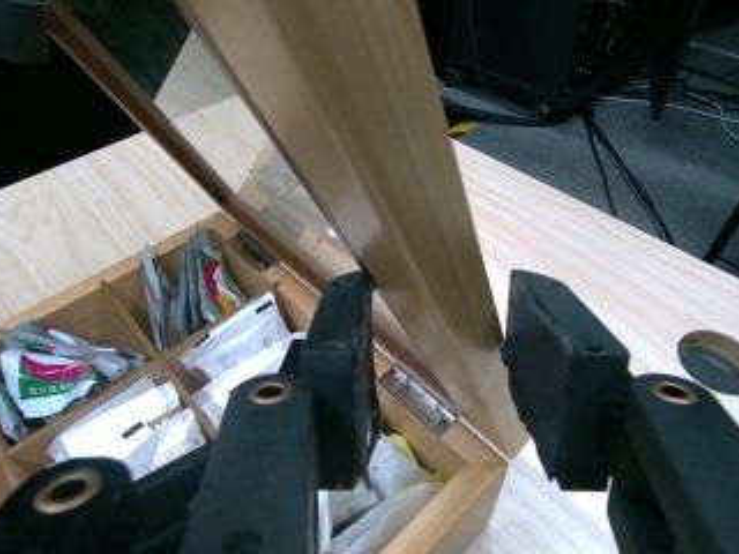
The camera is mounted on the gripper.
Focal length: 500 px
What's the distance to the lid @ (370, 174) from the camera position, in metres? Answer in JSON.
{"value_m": 0.064}

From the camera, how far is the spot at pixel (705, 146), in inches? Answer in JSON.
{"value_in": 60.9}

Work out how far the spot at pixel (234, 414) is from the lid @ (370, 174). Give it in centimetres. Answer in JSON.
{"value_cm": 3.5}

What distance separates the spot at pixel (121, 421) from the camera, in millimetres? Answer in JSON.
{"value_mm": 236}

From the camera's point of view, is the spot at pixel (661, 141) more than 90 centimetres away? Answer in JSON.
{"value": true}

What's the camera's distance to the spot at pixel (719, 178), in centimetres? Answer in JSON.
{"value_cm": 142.4}

